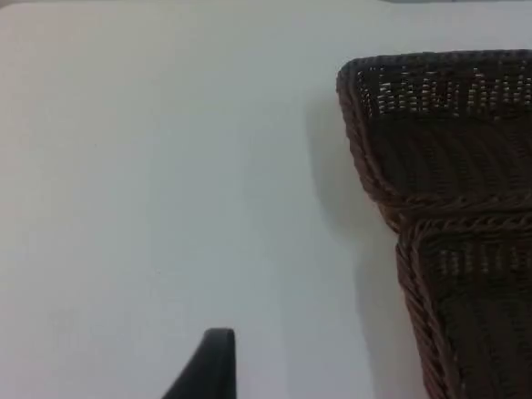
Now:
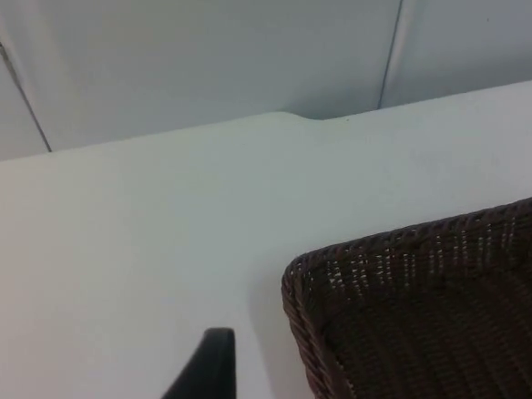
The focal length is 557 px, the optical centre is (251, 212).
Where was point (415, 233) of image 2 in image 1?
[463, 57]
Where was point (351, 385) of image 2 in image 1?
[383, 170]
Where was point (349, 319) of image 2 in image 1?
[391, 129]
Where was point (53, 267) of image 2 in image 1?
[146, 71]
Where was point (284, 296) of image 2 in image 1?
[340, 85]
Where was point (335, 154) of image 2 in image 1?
[403, 28]
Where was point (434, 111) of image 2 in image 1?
[500, 10]
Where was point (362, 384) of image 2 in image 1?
[393, 170]
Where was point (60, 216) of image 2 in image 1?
[157, 40]
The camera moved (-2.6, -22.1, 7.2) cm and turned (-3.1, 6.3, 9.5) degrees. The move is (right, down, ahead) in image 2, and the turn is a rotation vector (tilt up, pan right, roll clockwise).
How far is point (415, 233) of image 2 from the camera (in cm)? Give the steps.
Same point in image 1: (463, 57)
Lens distortion: small
Without the rotation = (463, 57) rotated by (3.1, -6.3, -9.5) degrees = (369, 2)
Disparity in y = 2 - 233 = -231 px
Pixels from centre = 2 - 212 = -210 px
Depth = (focal length * move down - pixels from centre * move ahead) / disparity = (557 * (-22.1) - (-210) * 7.2) / (-231) = (-12309.7 - (-1512)) / (-231) = -10797.7 / (-231) = 46.7 cm
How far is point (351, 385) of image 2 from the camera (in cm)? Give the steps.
Same point in image 1: (383, 170)
Lens distortion: small
Without the rotation = (383, 170) rotated by (3.1, -6.3, -9.5) degrees = (310, 125)
Disparity in y = 125 - 385 = -260 px
Pixels from centre = 125 - 212 = -87 px
Depth = (focal length * move down - pixels from centre * move ahead) / disparity = (557 * (-22.1) - (-87) * 7.2) / (-260) = (-12309.7 - (-626.4)) / (-260) = -11683.3 / (-260) = 44.9 cm
